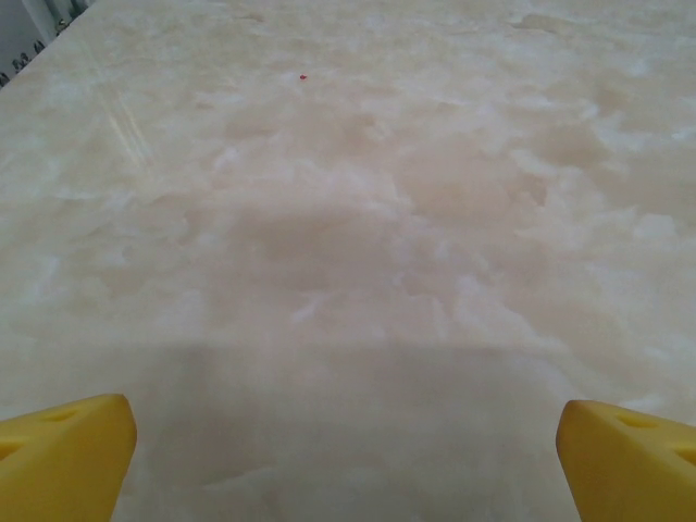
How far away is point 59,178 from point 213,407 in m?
0.161

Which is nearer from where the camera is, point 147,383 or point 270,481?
point 270,481

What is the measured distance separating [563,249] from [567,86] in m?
0.133

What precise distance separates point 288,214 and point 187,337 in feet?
0.234

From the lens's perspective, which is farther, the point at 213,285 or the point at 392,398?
the point at 213,285

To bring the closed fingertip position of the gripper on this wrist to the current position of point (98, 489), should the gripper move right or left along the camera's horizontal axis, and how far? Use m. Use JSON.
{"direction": "left", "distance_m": 0.048}

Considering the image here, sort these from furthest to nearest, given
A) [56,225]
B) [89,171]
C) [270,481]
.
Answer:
[89,171] → [56,225] → [270,481]

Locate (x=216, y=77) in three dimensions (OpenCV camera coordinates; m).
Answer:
(-0.081, -0.123, 0.279)

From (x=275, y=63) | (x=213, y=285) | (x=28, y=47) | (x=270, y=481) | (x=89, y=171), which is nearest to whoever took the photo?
(x=270, y=481)

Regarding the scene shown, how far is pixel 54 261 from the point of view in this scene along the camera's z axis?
18.7 centimetres

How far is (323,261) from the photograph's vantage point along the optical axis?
0.180 m

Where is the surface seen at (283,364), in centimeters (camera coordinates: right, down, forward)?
(-2.0, 3.6, 15.2)

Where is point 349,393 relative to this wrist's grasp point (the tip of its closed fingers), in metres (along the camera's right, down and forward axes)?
(0.002, 0.009, 0.051)

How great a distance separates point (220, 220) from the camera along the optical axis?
198 millimetres

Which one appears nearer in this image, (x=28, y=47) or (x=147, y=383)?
(x=147, y=383)

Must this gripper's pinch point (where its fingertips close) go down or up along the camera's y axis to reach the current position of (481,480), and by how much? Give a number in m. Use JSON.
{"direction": "down", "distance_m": 0.030}

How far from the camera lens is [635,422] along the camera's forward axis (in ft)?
0.260

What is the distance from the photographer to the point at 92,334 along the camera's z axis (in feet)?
0.536

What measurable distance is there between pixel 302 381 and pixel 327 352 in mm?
14

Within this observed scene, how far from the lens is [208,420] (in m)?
0.141

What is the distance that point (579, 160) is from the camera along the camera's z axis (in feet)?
0.697

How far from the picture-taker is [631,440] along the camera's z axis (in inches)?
2.82

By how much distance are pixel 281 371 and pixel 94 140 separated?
18.6 centimetres

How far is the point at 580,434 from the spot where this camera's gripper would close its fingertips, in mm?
48

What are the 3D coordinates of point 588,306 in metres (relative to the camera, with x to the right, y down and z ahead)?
(0.094, 0.016, 0.161)

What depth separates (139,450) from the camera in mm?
136

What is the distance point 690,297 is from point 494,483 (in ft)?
0.356
